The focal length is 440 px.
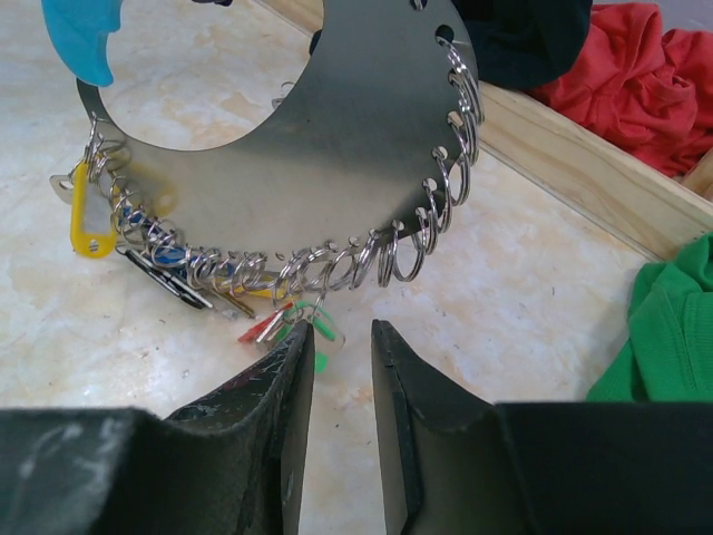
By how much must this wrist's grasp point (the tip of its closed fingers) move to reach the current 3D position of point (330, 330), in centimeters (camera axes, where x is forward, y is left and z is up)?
(8.8, 1.0, -1.2)

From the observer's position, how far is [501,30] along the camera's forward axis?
36.4 centimetres

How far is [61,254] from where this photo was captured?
0.236m

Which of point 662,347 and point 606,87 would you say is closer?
point 662,347

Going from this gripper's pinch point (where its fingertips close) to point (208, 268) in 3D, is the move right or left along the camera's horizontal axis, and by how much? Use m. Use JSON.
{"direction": "left", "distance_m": 0.060}

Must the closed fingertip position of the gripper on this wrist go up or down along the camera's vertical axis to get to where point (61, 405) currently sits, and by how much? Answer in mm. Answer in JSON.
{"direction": "down", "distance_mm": 38}

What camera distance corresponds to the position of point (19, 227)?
242 mm

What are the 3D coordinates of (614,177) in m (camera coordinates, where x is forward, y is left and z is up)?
(0.319, -0.190, 0.069)

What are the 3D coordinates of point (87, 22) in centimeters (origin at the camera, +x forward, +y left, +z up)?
(14.1, 8.8, 8.1)

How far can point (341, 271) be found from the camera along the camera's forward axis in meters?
0.145

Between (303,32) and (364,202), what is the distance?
40.9cm

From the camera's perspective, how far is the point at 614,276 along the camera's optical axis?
0.309m

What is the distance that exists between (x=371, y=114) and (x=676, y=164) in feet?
1.335

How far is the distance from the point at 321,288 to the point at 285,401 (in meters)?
0.073

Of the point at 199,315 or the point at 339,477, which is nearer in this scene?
the point at 339,477

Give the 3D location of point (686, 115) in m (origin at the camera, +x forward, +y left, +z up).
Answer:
(0.355, -0.272, 0.128)

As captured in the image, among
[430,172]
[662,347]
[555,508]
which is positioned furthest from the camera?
[662,347]

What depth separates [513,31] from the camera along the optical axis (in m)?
0.352

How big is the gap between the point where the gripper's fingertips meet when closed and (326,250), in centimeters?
2.8

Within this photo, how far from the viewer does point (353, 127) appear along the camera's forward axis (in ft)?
0.387

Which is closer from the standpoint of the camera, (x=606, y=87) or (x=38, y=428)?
(x=38, y=428)

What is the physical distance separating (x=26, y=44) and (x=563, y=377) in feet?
1.553

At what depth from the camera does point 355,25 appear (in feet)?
0.335

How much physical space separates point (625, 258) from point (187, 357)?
1.020ft

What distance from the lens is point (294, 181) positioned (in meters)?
0.136

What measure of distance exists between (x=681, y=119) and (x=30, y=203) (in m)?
0.475

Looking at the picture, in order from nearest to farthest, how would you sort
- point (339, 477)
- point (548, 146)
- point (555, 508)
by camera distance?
1. point (555, 508)
2. point (339, 477)
3. point (548, 146)
